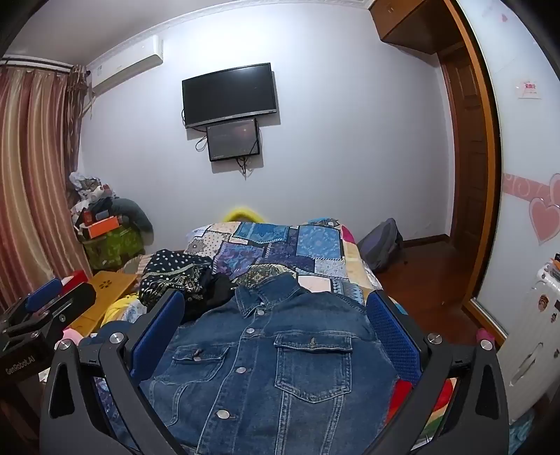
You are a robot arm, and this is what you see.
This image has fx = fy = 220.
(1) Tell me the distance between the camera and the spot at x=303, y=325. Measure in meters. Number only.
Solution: 0.38
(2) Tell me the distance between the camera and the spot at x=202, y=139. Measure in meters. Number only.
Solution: 1.52
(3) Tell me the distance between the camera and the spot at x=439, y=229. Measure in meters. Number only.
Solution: 1.77
